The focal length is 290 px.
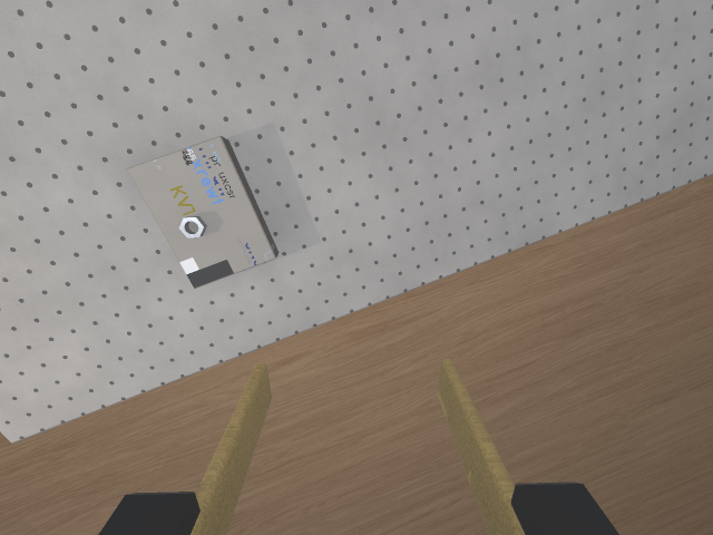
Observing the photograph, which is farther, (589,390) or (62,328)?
(589,390)

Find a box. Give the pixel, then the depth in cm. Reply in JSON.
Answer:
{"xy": [212, 198], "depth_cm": 18.7}

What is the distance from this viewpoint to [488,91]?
21.6 centimetres

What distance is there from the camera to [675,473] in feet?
4.633

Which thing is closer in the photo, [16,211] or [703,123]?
[16,211]

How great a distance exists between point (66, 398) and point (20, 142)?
189mm

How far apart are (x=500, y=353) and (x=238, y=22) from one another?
1.155 m

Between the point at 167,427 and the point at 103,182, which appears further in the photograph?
the point at 167,427

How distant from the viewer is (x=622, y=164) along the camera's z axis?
0.817ft

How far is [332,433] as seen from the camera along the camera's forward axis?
1026mm

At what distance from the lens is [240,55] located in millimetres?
186

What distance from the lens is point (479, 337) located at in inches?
39.99

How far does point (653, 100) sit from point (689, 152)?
6.4cm

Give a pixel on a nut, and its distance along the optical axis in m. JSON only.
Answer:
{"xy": [186, 229], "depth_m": 0.185}

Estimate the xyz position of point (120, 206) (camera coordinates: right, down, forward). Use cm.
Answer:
(-16.2, -4.2, 19.8)

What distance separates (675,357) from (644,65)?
1.558 m

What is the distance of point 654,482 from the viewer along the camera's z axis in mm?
1405

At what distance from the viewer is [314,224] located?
0.727ft

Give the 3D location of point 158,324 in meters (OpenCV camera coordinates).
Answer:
(-0.153, 0.045, 0.223)
